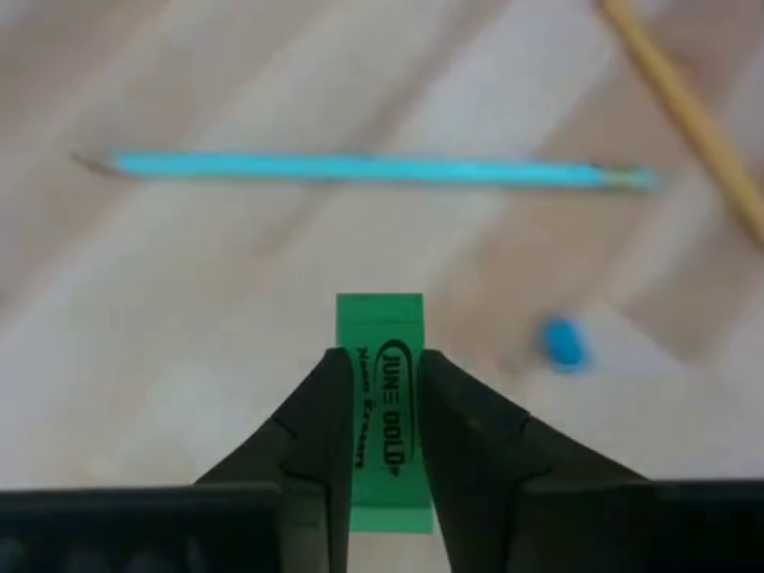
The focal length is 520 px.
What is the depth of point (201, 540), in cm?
3.5
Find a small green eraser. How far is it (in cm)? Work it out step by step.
Location: (381, 341)
Edges: (378, 293), (390, 531)
Span in the image = sqrt((390 - 378)^2 + (531 - 293)^2) = 238 px
Real span: about 4.6 cm
Distance from the camera = focal length * real span / span in the image = 520 * 4.6 / 238 = 10.1 cm
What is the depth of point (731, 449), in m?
0.161
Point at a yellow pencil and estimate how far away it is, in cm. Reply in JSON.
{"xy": [691, 118], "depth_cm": 19.1}
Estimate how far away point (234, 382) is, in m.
0.153
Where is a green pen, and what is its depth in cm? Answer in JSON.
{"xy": [365, 166], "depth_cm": 17.4}
